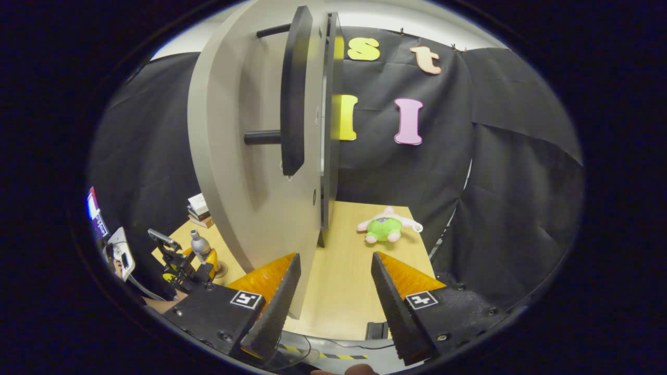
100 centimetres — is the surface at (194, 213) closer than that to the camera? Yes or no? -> Yes.
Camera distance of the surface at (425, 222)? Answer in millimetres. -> 948 millimetres.
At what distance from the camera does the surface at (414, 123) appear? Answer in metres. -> Approximately 0.721 metres.
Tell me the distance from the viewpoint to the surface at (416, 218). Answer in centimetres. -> Roughly 94.7 centimetres.
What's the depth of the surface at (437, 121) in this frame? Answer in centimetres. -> Around 68.4 centimetres.
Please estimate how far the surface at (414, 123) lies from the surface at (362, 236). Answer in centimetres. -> That's roughly 67.0 centimetres.
